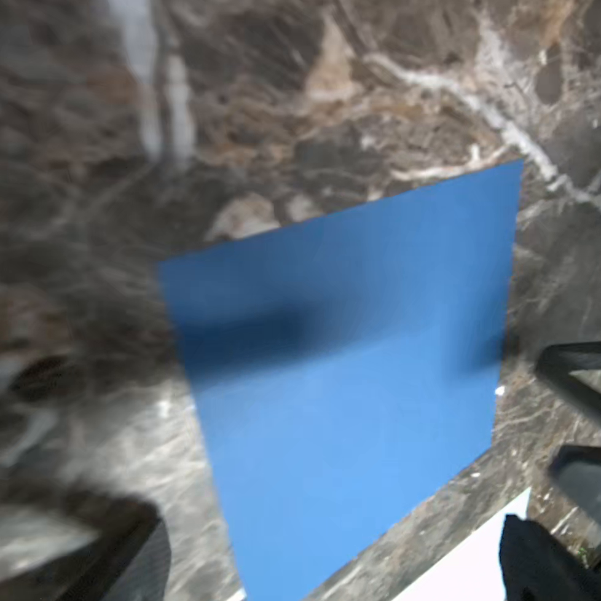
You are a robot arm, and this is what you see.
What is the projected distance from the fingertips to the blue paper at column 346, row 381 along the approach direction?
about 3.5 cm
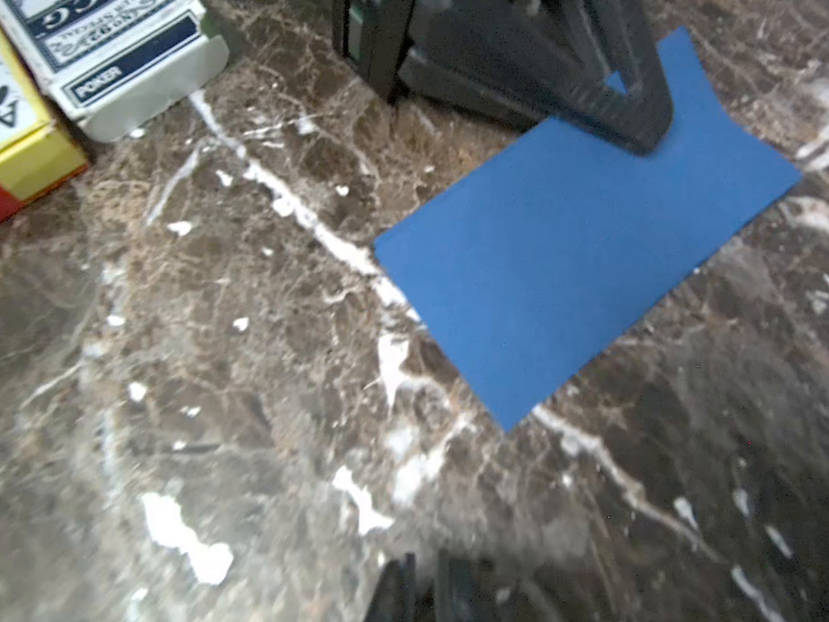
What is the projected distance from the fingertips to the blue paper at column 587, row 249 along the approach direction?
about 6.4 cm
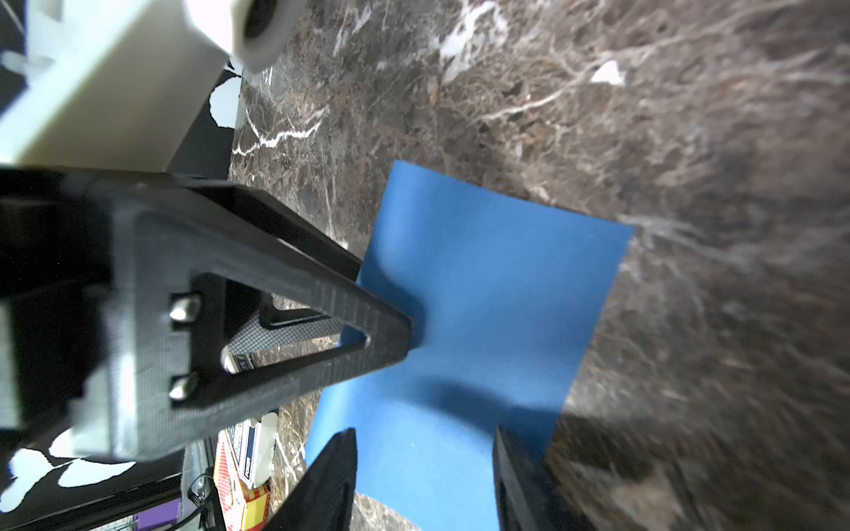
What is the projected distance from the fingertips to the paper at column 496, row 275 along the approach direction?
about 2.3 cm
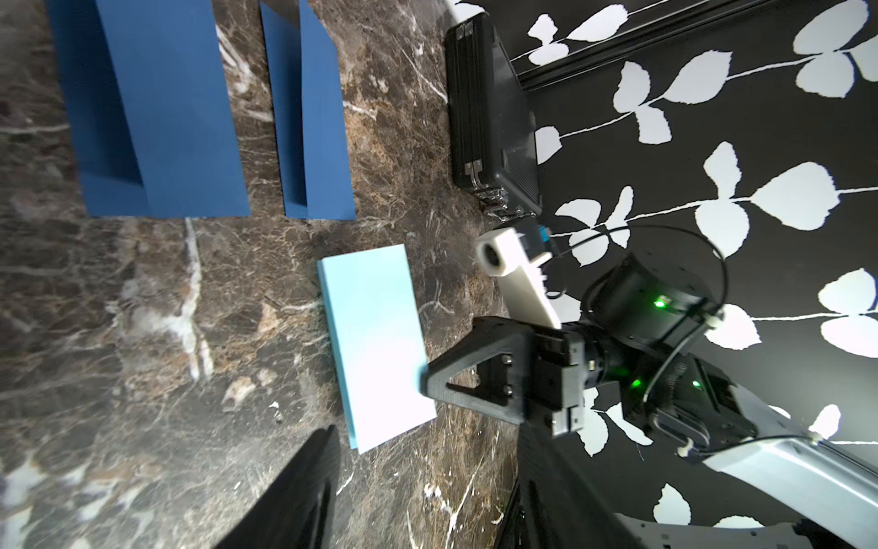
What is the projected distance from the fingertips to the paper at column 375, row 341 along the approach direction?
about 8.5 cm
